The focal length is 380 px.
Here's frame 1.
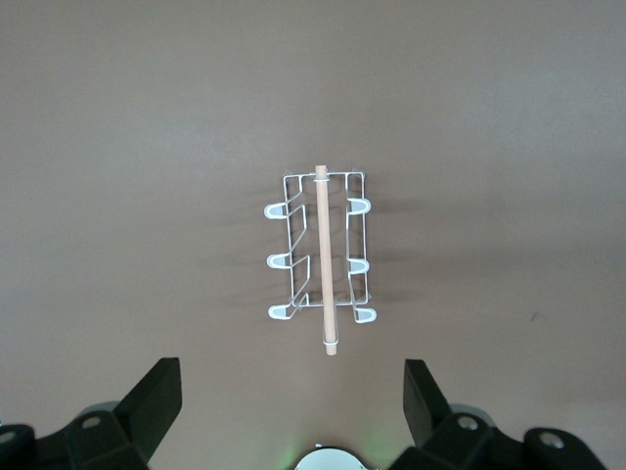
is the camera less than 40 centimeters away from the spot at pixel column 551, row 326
Nope.
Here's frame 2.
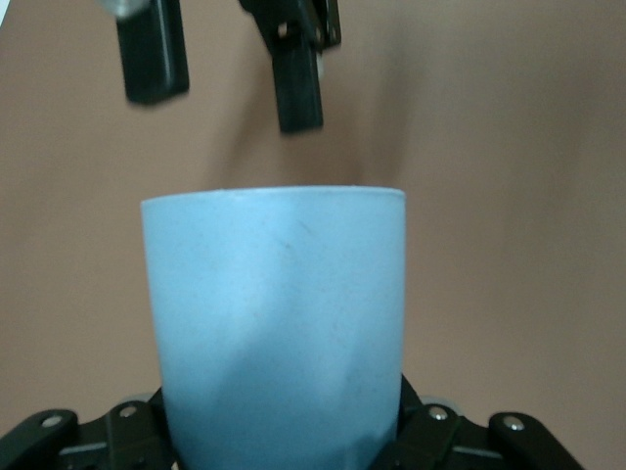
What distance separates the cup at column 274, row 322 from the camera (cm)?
Roughly 8.4 centimeters.
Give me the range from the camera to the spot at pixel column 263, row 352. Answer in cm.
Roughly 8.5 centimeters.
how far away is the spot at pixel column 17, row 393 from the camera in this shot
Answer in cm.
Roughly 41.3 centimeters.
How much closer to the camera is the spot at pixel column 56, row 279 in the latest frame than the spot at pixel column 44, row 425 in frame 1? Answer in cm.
33.0 centimeters.
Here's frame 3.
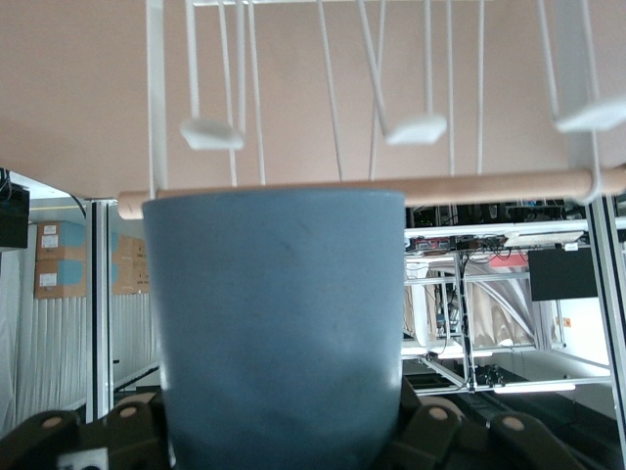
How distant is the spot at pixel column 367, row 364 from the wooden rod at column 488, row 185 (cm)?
Roughly 12.2 centimeters.
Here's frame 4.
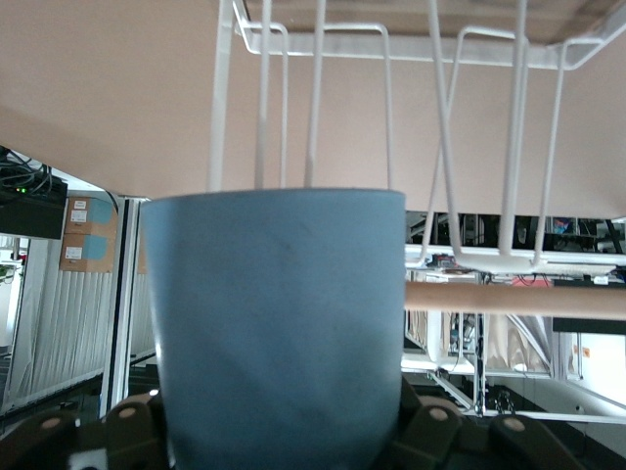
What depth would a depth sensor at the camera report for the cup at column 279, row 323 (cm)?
Roughly 9.2 centimeters.
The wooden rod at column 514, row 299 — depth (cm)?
Roughly 17.1 centimeters.
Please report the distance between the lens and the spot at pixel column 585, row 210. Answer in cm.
Roughly 75.3 centimeters.
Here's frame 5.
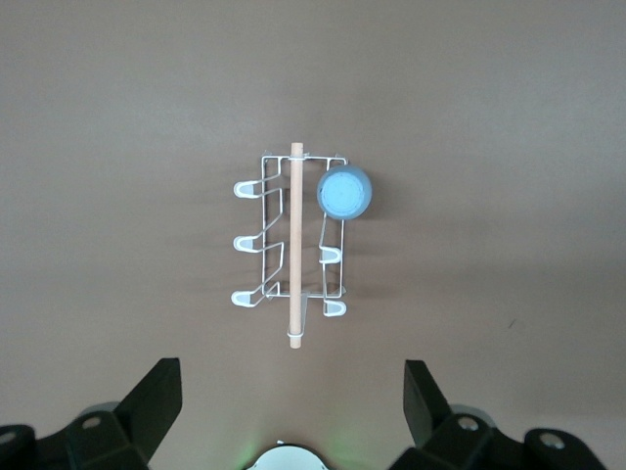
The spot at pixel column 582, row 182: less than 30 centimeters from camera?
Nope.
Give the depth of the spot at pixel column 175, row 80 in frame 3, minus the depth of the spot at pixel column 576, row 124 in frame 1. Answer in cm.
-22.2 centimeters.
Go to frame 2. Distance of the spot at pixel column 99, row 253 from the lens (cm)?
Roughly 41.9 centimeters.
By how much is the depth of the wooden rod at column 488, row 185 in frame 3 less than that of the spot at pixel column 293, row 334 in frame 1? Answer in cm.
51.2 centimeters.
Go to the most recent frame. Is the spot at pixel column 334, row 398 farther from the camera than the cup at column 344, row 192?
Yep.
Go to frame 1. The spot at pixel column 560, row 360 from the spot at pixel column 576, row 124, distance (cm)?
Roughly 41.4 centimeters.
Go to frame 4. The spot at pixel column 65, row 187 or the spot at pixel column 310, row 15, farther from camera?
The spot at pixel column 65, row 187.
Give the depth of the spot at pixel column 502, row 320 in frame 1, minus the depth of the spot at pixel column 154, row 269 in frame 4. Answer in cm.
57.0 centimeters.
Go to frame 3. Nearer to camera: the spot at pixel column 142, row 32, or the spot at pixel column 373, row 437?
The spot at pixel column 373, row 437.
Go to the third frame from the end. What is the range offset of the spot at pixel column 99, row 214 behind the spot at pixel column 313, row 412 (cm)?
Roughly 76.6 centimeters.
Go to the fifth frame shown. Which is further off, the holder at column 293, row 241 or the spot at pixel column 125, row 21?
The spot at pixel column 125, row 21.
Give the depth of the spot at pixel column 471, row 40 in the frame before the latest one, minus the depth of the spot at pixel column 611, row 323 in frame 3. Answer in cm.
-55.6 centimeters.
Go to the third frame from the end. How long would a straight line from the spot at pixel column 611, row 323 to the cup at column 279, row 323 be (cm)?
Roughly 98.2 centimeters.
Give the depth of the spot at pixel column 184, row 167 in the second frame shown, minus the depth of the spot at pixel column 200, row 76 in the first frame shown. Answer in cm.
-20.1 centimeters.
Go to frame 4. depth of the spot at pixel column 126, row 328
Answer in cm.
Roughly 84.6 centimeters.
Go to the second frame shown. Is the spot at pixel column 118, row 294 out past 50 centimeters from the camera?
Nope.
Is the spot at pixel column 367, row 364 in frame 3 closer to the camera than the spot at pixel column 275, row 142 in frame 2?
Yep.
